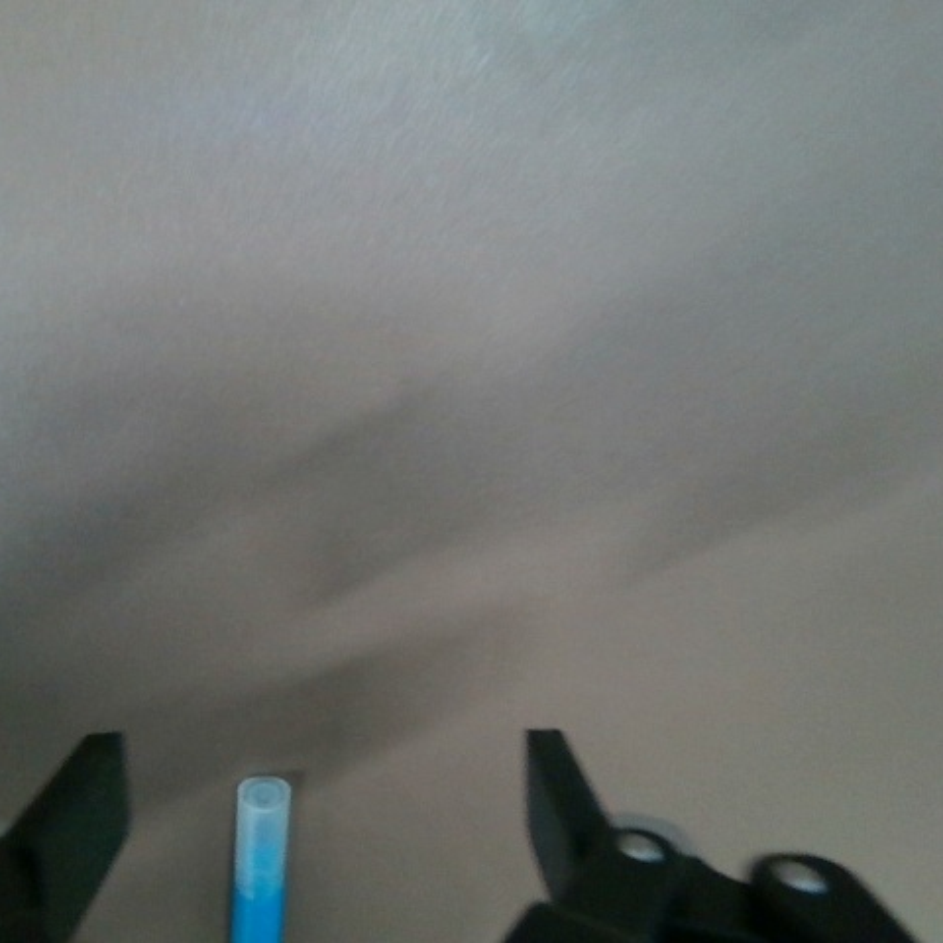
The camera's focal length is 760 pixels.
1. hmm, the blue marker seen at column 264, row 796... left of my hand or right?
left
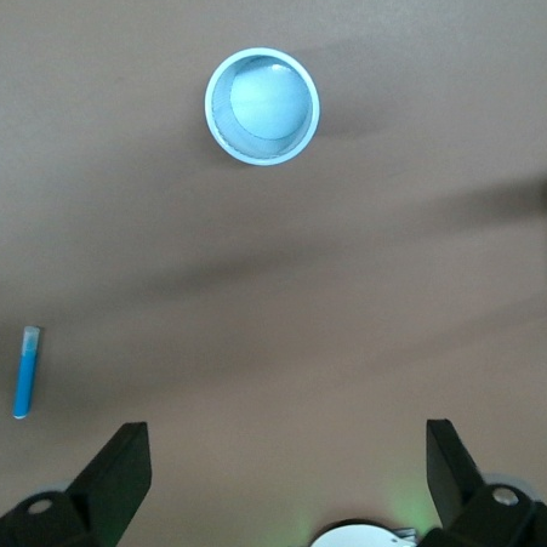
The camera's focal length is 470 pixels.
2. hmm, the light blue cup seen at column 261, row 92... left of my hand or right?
left
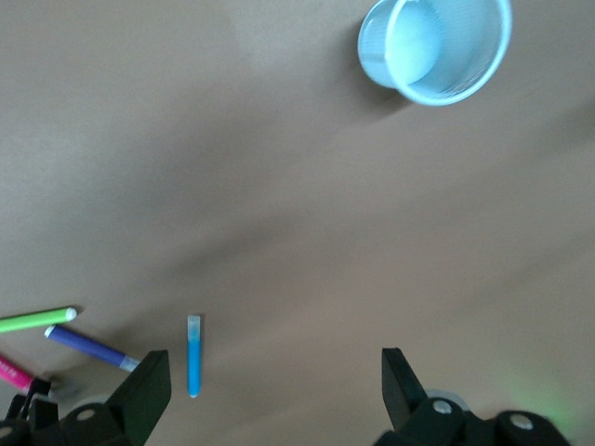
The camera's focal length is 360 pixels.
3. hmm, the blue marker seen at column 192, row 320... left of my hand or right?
left
